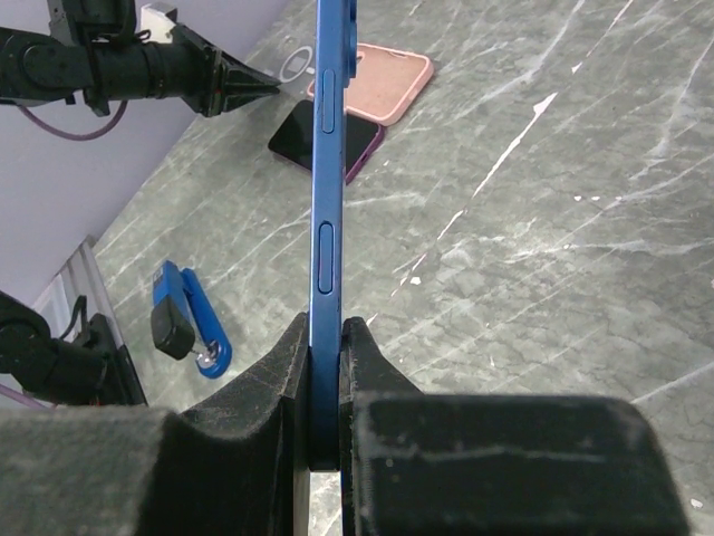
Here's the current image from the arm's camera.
> Please report the distance between the lens and the surface at 595,135. Tell me briefly.
Roughly 32.8 cm from the viewpoint.
> Is the surface at 328,289 more in the foreground than the surface at 279,208?
Yes.
> From this vantage point, how far off is the surface at 177,232? Tell me briefly.
Depth: 59.1 cm.
